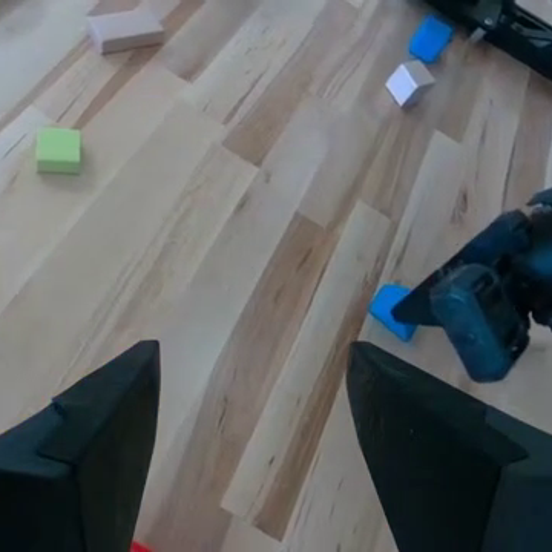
**With the gripper at the image centre, which of its sides is less likely to bump the light green block at (57, 140), right or left?**
Right

**Would pushing the light green block at (57, 140) toward the gripper mean moving it leftward in the camera's view?**
No

**Which direction of camera yaw, right or left, would take the plain tan block at (129, 29) farther from the middle of the image?**
Right

**If a horizontal line swept up the image from its bottom edge, which would it touch first, the light green block at (57, 140) or the plain tan block at (129, 29)?**
The light green block

**Is the gripper's horizontal pixel coordinate larger or smaller than the plain tan block at (129, 29)'s, when x is measured from the left edge of the camera image?**
Larger

